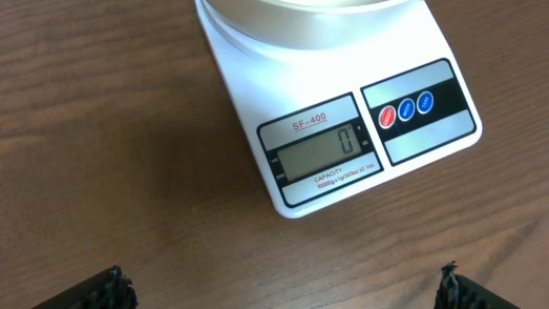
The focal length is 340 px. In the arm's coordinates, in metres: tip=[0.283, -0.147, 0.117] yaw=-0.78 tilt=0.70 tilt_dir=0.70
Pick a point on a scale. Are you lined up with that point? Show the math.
Scale: at (358, 110)
Where the gripper would land if it went straight down: (270, 272)
Gap right in the image ≈ 0.054 m
Gap up in the image ≈ 0.101 m
Image right, in the arm's axes = (cos(yaw), sin(yaw)) = (cos(-0.78), sin(-0.78)) = (0.711, -0.703)
Image up, in the arm's axes = (-sin(yaw), cos(yaw)) = (0.703, 0.711)
Move = gap right × image right + gap up × image up = 0.054 × (0.711, -0.703) + 0.101 × (0.703, 0.711) = (0.109, 0.034) m
Target = tip + move = (0.283, -0.147) + (0.109, 0.034) = (0.392, -0.113) m
Length of the move = √(0.109² + 0.034²) = 0.114 m
Lined up (within 0.02 m)? 0.114 ≥ 0.02, so no
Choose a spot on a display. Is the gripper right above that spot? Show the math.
Display: at (332, 146)
Where the gripper would land if it went straight down: (270, 272)
Gap right in the image ≈ 0.036 m
Gap up in the image ≈ 0.077 m
Image right, in the arm's axes = (cos(yaw), sin(yaw)) = (cos(-0.78), sin(-0.78)) = (0.711, -0.703)
Image up, in the arm's axes = (-sin(yaw), cos(yaw)) = (0.703, 0.711)
Move = gap right × image right + gap up × image up = 0.036 × (0.711, -0.703) + 0.077 × (0.703, 0.711) = (0.080, 0.029) m
Target = tip + move = (0.283, -0.147) + (0.080, 0.029) = (0.363, -0.118) m
Length of the move = √(0.080² + 0.029²) = 0.085 m
Lined up (within 0.02 m)? 0.085 ≥ 0.02, so no
